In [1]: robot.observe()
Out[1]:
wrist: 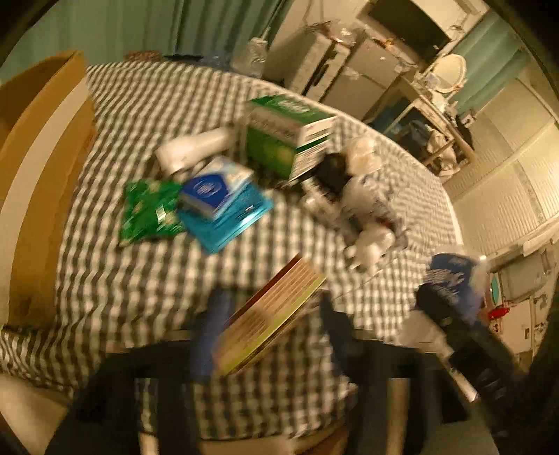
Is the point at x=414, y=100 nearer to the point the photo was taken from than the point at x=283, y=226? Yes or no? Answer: No.
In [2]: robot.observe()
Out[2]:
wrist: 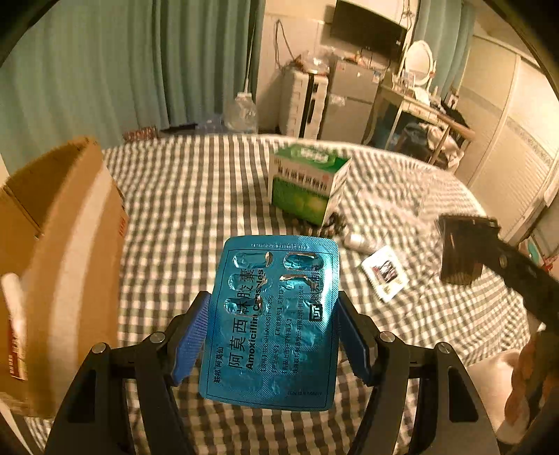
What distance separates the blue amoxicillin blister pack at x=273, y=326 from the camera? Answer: Approx. 9.9 centimetres.
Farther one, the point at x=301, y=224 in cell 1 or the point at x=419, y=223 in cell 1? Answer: The point at x=419, y=223 in cell 1.
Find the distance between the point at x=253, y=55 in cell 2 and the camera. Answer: Approx. 127.9 centimetres.
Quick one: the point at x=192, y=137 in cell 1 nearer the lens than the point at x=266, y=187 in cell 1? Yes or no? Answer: Yes.
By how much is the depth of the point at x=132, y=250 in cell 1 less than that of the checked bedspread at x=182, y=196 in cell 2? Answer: 10.9 centimetres.
